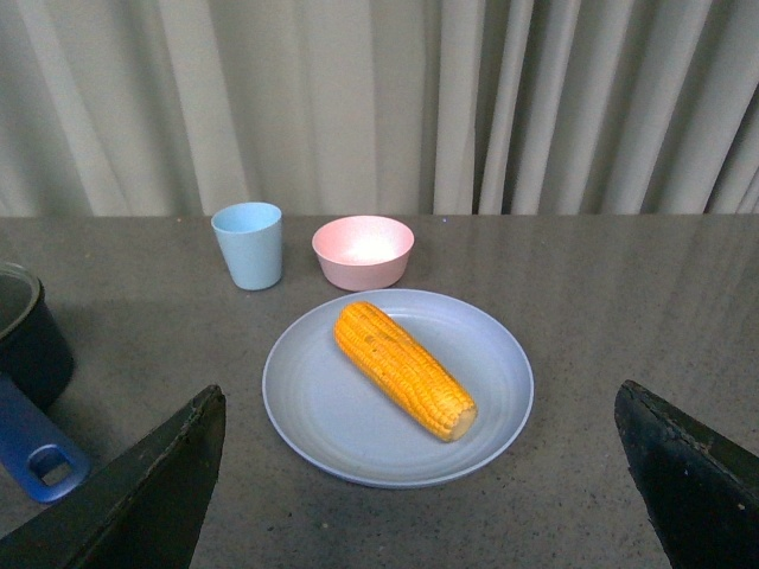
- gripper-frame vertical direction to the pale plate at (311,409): down
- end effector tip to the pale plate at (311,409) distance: 304 millimeters
